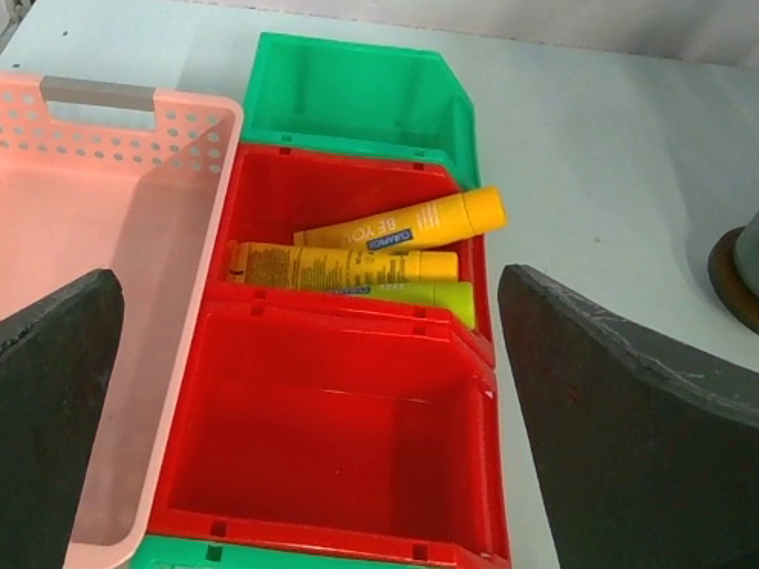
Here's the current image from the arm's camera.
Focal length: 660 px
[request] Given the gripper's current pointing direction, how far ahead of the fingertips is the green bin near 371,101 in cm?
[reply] 33.5 centimetres.
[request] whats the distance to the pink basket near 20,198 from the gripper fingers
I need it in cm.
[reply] 40.7 centimetres.
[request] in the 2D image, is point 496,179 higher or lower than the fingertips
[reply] Higher.
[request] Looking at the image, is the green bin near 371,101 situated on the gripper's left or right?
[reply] Right.
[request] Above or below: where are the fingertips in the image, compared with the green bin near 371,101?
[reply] Below.
